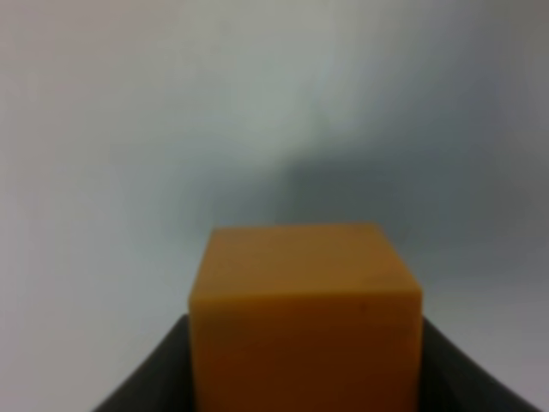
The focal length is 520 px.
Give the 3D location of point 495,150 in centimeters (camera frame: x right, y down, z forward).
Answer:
(6.9, -1.8, 16.3)

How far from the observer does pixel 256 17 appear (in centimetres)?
16.8

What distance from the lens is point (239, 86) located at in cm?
17.5

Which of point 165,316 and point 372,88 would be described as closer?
point 372,88

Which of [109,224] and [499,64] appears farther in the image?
[109,224]

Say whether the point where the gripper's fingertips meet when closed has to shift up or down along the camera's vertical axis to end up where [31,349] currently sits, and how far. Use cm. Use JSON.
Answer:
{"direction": "down", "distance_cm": 2.7}

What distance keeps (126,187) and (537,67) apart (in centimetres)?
14.2

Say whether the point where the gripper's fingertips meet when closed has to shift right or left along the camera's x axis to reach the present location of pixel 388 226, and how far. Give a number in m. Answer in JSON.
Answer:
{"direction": "right", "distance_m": 0.034}

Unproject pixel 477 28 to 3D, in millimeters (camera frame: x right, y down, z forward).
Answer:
(61, -54, 156)

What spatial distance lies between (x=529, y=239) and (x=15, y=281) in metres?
0.19

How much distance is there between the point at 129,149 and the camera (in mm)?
188

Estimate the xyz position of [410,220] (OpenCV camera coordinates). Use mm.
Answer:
(46, 4, 173)

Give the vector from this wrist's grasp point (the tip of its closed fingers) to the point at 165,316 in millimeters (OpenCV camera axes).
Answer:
(-46, 11, 80)

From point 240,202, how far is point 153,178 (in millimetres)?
34

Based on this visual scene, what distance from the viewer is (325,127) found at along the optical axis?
0.565 ft

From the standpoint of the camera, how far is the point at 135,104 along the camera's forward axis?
7.23 inches

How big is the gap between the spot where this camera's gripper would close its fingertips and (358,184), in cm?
7.1

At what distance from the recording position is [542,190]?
0.16 metres

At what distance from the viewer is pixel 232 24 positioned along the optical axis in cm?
17.0

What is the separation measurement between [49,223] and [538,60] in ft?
0.58

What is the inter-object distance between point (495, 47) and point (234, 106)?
0.273ft

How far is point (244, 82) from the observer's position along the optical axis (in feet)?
0.57

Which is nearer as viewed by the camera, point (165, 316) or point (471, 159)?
point (471, 159)

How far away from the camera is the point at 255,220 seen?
7.25 inches

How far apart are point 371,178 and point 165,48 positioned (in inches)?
3.23
